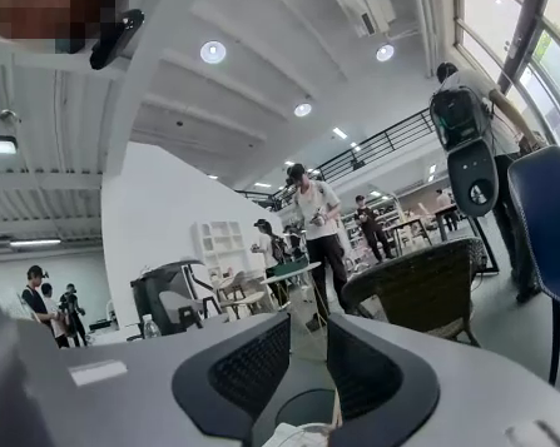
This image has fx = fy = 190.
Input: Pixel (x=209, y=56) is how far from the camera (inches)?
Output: About 119.4 inches
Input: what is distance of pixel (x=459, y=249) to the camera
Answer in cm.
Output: About 35.3 centimeters
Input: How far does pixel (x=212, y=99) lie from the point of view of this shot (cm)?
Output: About 464.4 centimeters
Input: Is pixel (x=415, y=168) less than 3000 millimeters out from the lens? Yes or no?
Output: No
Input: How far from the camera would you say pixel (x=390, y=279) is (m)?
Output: About 0.435 meters
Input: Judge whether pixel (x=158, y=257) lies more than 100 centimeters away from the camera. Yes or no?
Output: Yes
